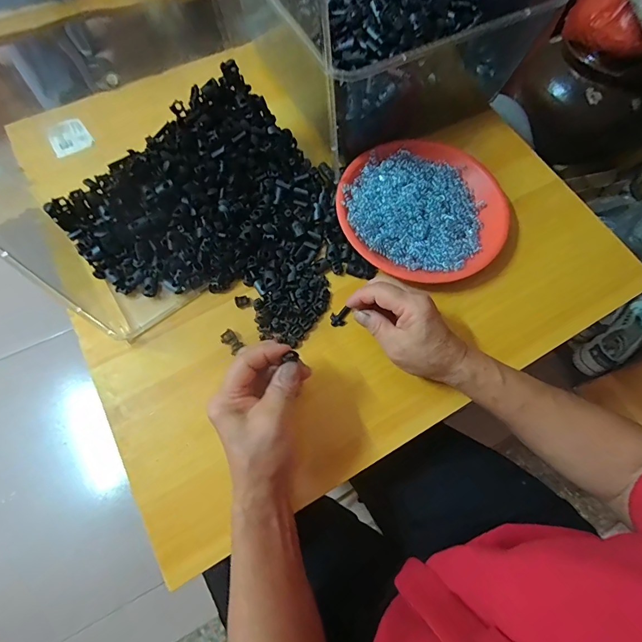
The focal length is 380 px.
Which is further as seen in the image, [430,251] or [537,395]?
[430,251]

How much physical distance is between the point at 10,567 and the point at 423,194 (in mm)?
1068

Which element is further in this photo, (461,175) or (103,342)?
(461,175)

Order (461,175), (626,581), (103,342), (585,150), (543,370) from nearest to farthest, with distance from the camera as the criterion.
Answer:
(626,581)
(103,342)
(461,175)
(543,370)
(585,150)

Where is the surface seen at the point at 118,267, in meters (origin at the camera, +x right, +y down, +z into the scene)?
(-0.219, -0.058, 0.422)

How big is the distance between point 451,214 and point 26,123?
0.56 meters

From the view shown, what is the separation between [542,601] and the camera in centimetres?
21.9

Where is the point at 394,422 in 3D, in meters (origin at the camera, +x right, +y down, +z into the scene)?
(0.072, 0.098, 0.369)

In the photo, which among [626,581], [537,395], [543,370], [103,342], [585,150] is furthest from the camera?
[585,150]

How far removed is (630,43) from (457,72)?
0.60 metres

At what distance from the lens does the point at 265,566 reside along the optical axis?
0.921 feet

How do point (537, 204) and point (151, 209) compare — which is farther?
point (537, 204)

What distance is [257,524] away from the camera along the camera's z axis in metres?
0.28

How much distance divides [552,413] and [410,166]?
0.31 m

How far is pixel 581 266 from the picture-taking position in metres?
0.48

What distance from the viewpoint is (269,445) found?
282 millimetres

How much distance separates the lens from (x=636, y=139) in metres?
0.95

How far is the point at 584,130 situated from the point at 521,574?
1100mm

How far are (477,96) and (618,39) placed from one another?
0.54 metres

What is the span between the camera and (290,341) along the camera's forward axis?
40.0 cm

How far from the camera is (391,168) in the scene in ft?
1.47

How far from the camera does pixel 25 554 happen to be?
835 millimetres

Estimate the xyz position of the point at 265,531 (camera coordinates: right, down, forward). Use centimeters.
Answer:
(-4.1, 15.7, 28.7)
